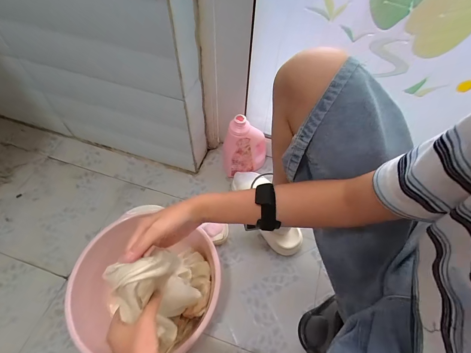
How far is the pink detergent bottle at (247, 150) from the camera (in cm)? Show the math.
Edge pixels: (242, 114), (242, 172)
Actual span ≈ 16.6 cm
Span in pixels = 172 − 114 = 58 px
Focal length ≈ 260 px
Depth = focal length × actual span ÷ span in pixels = 260 × 16.6 ÷ 58 = 74.4 cm
